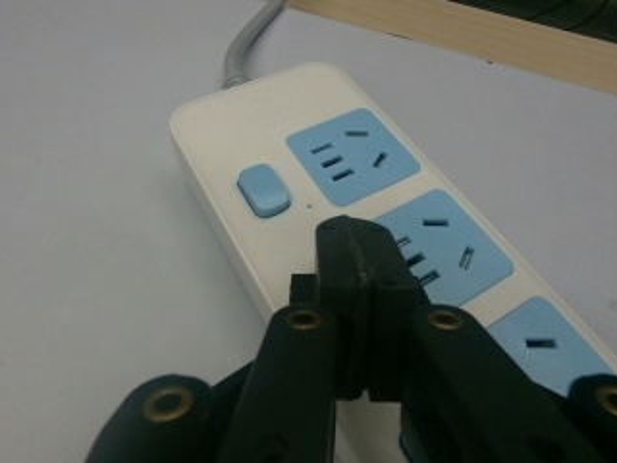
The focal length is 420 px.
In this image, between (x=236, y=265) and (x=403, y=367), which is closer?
(x=403, y=367)

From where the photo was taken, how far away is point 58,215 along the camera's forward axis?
6.16 inches

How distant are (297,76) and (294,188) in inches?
2.16

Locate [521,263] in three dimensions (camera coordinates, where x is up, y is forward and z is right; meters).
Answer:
(-0.009, 0.117, 0.060)

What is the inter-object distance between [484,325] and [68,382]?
119 millimetres

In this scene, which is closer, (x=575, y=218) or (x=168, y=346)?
(x=168, y=346)

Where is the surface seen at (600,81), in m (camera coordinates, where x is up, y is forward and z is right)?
(0.081, 0.224, 0.158)

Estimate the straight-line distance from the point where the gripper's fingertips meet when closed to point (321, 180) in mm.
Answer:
30

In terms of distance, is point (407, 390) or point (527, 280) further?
point (527, 280)

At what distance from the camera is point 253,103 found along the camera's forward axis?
150mm

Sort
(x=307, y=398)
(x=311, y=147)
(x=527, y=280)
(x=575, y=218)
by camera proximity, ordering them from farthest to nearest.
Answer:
(x=575, y=218) → (x=311, y=147) → (x=527, y=280) → (x=307, y=398)

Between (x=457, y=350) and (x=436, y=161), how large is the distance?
0.429 feet

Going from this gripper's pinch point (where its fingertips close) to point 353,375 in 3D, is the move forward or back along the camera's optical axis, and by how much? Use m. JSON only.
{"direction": "back", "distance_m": 0.036}

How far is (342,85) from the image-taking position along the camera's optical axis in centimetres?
15.7

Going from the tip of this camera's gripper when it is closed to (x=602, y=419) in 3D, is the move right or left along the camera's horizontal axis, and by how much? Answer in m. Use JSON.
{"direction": "right", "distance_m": 0.028}

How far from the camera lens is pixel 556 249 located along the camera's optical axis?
0.16 metres

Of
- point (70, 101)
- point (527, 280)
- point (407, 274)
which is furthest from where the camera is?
point (70, 101)

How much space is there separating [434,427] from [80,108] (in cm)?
19.5

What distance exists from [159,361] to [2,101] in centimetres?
14.9

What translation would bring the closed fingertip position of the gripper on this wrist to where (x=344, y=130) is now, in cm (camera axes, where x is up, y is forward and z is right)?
(4.1, 3.1, 0.3)

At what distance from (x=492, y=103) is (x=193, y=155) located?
14.7 cm

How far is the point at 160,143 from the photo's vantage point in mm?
179

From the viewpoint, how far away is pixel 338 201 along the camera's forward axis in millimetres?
127

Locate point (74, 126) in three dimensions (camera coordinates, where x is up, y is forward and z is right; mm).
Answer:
(46, 183, -102)

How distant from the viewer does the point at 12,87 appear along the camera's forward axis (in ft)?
0.64

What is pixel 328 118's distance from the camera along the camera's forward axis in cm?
14.7

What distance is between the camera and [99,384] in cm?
12.4
